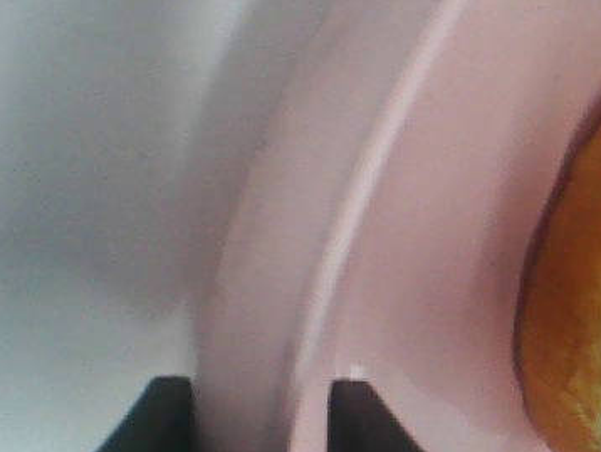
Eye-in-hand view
Out of the spot at [155, 264] and the pink plate at pixel [437, 185], the one further from the camera is the pink plate at pixel [437, 185].
The distance between the camera and the spot at [566, 266] comes out to 16.4 cm.
In camera coordinates, the spot at [450, 400] has a depth of 16.9 cm.
The camera depth at the spot at [549, 365] is 16.9 cm.
The camera sees the spot at [120, 289] at a depth of 12.4 cm.
